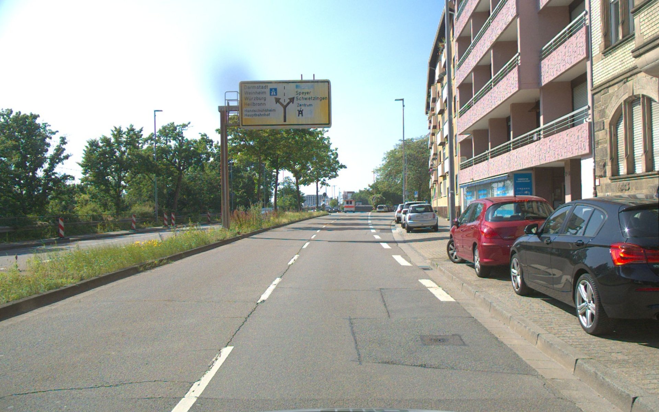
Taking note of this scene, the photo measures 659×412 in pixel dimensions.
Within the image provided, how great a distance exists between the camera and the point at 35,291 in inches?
357

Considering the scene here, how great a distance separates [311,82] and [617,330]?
22938mm

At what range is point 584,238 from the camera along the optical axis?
630 centimetres

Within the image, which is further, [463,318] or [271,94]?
[271,94]

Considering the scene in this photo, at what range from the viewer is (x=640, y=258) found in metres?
5.41

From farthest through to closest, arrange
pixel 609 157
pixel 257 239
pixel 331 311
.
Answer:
pixel 257 239 → pixel 609 157 → pixel 331 311

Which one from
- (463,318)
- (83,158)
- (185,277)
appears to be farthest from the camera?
(83,158)

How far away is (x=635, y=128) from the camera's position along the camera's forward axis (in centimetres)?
1451

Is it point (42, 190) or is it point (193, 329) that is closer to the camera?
point (193, 329)

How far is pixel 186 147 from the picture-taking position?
194ft

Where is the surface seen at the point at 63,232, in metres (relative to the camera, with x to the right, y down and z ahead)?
(-17.06, 1.81, 34.87)

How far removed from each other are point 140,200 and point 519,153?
1684 inches

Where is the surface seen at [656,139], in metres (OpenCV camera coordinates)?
(7.87, -1.46, 13.55)

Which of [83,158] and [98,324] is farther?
[83,158]

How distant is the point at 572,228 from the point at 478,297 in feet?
8.25

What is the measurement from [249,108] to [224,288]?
17.9m

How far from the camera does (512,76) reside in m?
22.3

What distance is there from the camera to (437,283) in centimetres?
1107

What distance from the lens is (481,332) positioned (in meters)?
6.89

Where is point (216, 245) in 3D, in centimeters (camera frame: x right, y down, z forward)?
(-453, 158, 2126)

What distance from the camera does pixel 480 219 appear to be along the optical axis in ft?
36.5

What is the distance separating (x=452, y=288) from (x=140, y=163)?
1606 inches

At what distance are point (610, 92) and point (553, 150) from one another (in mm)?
4715
